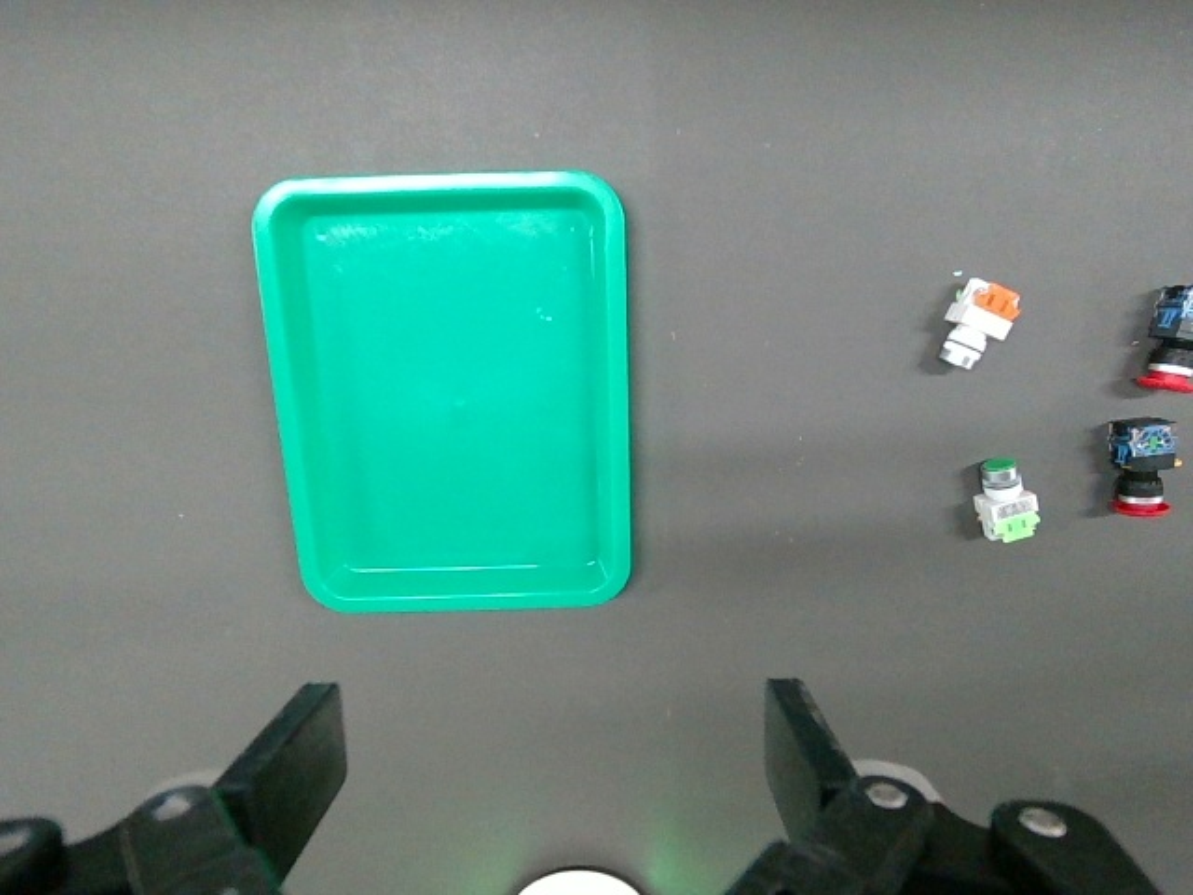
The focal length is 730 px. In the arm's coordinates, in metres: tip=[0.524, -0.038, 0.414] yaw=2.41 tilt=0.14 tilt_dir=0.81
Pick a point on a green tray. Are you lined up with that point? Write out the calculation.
Green tray: pixel (448, 392)
Going straight down, the gripper lands at: (590, 417)
Gap right in the picture ≈ -0.111 m
Gap up in the picture ≈ 0.022 m
Picture right, in the arm's axes = (cos(yaw), sin(yaw)) = (cos(2.41), sin(2.41)) = (-0.744, 0.668)
Picture up, in the arm's axes = (-sin(yaw), cos(yaw)) = (-0.668, -0.744)
Move = gap right × picture right + gap up × picture up = -0.111 × (-0.744, 0.668) + 0.022 × (-0.668, -0.744) = (0.068, -0.091) m
Target = tip + move = (0.524, -0.038) + (0.068, -0.091) = (0.592, -0.129) m
Distance to move = √(0.068² + (-0.091)²) = 0.114 m
Lined up (within 0.02 m)? 0.114 ≥ 0.02, so no
